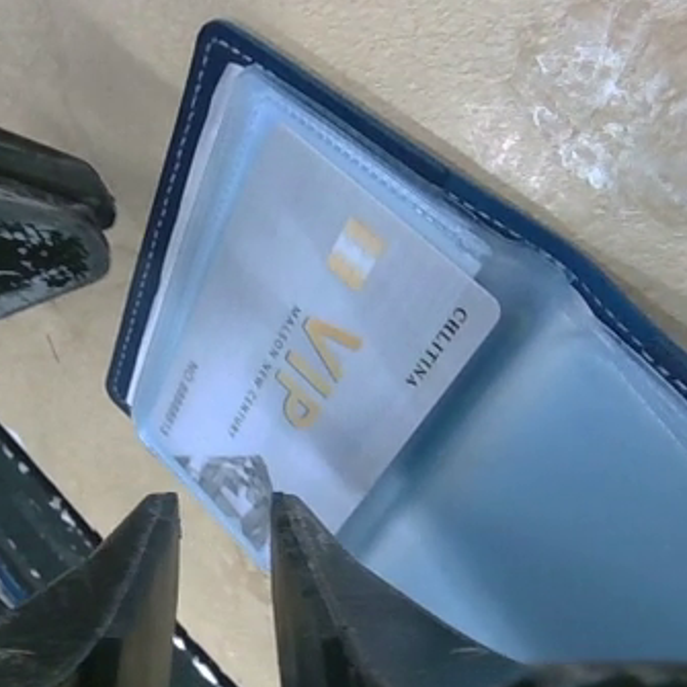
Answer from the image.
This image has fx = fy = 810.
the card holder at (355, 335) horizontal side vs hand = right
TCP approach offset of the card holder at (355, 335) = 0.022 metres
